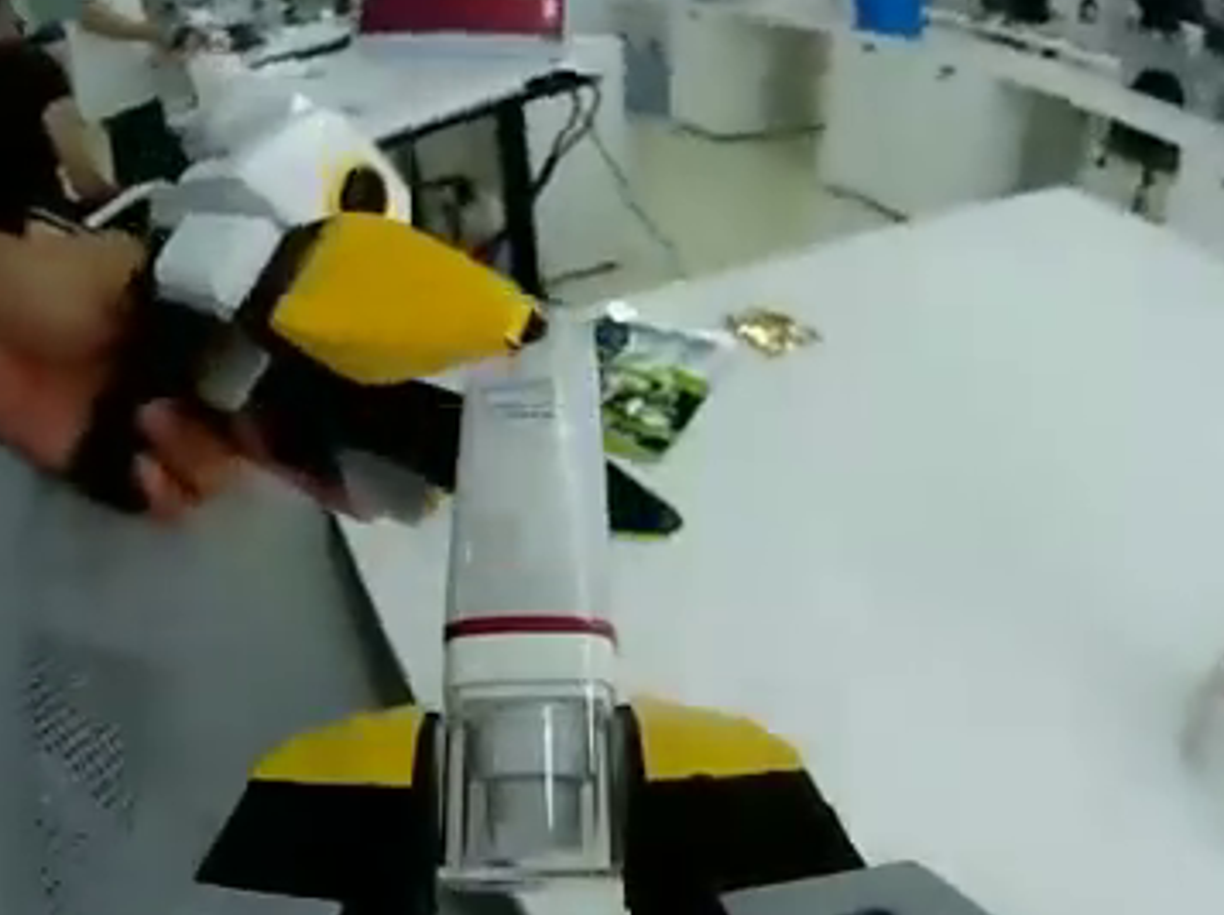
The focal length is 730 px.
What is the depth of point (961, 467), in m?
0.395
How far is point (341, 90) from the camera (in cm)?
55.1
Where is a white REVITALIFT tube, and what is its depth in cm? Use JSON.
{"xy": [533, 800], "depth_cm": 9.3}
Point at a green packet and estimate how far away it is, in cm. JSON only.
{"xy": [653, 368], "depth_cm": 50.2}
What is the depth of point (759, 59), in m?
3.363
